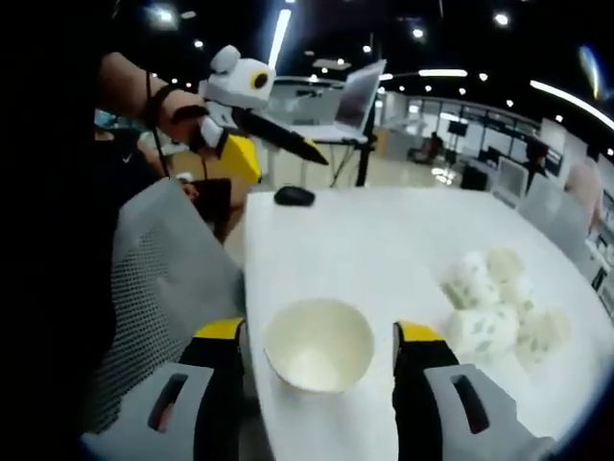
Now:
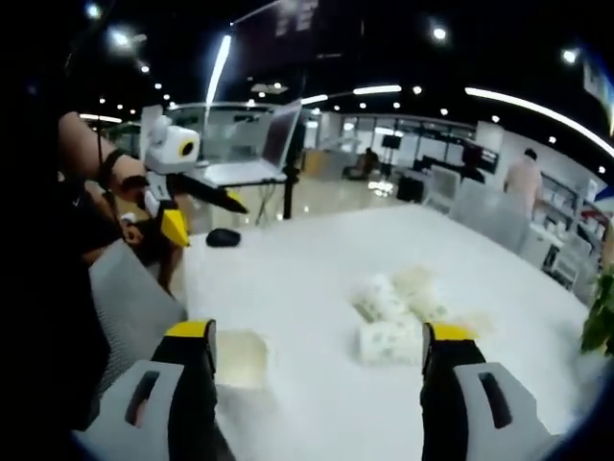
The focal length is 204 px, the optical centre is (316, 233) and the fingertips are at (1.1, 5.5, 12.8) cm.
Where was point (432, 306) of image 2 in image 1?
[521, 299]
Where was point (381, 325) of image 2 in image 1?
[479, 312]
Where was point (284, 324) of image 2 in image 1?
[368, 297]
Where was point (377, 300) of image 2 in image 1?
[473, 282]
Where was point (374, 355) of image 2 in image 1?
[471, 347]
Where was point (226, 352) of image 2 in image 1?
[301, 329]
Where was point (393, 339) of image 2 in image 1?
[491, 331]
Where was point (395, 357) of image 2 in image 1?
[490, 352]
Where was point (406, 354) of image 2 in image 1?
[500, 351]
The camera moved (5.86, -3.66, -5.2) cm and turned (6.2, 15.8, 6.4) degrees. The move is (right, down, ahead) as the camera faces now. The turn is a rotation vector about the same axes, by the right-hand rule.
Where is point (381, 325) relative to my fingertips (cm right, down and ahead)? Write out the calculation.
Same point in image 1: (479, 312)
Lens distortion: too large to triangulate
Estimated depth ≈ 25.1 cm
Right of the camera ≈ 8.9 cm
Down from the camera ≈ 12.5 cm
Offset = (right, down, depth) - fingertips = (8.9, 12.5, 25.1) - (1.1, 5.5, 12.8) = (7.8, 7.0, 12.3) cm
Between the fingers? no
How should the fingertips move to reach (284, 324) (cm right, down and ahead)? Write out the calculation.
Same point in image 1: (368, 297)
Lens distortion: too large to triangulate
Estimated depth ≈ 30.4 cm
Right of the camera ≈ -5.2 cm
Down from the camera ≈ 14.5 cm
Offset = (right, down, depth) - fingertips = (-5.2, 14.5, 30.4) - (1.1, 5.5, 12.8) = (-6.3, 9.0, 17.6) cm
Between the fingers? no
